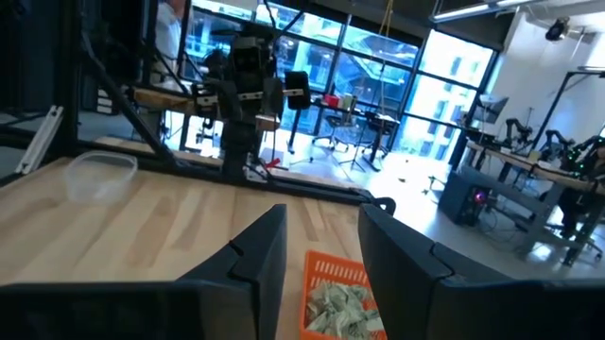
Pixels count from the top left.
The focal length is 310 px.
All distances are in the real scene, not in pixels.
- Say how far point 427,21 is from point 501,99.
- 145.1 centimeters
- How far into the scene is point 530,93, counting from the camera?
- 411.8 centimeters
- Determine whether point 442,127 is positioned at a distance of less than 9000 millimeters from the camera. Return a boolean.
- true
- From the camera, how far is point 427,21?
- 417.5 centimeters
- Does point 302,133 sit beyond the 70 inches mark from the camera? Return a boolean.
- true
